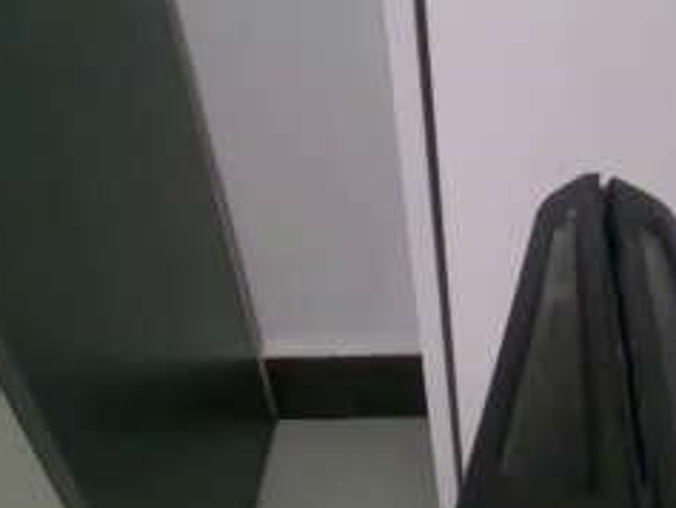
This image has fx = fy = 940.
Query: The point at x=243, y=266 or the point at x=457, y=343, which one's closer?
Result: The point at x=457, y=343.
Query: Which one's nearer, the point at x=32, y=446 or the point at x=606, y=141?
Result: The point at x=606, y=141.
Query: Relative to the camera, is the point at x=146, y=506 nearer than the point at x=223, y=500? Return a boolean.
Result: True
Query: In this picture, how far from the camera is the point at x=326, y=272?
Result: 72.7cm.
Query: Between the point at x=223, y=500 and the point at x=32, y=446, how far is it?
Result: 25.0cm.
